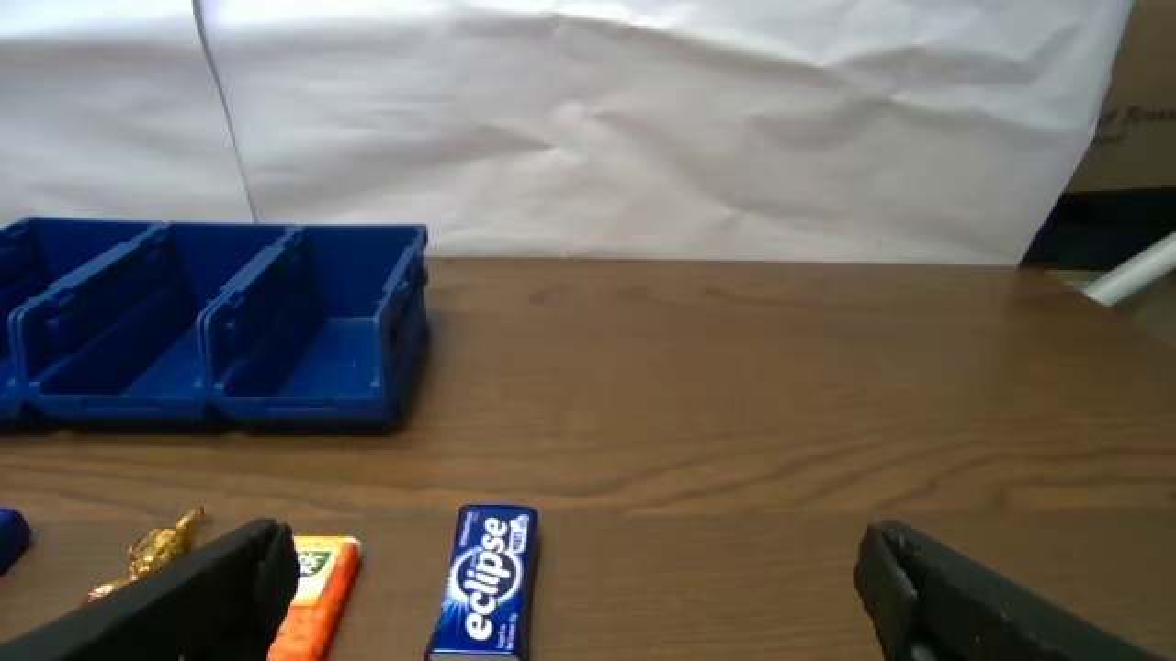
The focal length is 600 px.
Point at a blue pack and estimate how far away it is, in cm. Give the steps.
Pixel: (484, 621)
Endpoints: (446, 580), (532, 589)
Apparent size = sqrt((532 - 446)**2 + (589 - 580)**2) = 86 px
Actual size ~ 3.7 cm
Distance from the camera = focal length * actual size / apparent size = 600 * 3.7 / 86 = 25.8 cm
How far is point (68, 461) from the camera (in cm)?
34.6
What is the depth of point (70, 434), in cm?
36.5
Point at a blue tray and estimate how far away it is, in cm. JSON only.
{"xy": [316, 327], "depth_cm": 47.1}
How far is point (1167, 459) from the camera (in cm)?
38.3
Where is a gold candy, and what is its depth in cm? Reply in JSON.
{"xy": [160, 548], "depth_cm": 28.3}
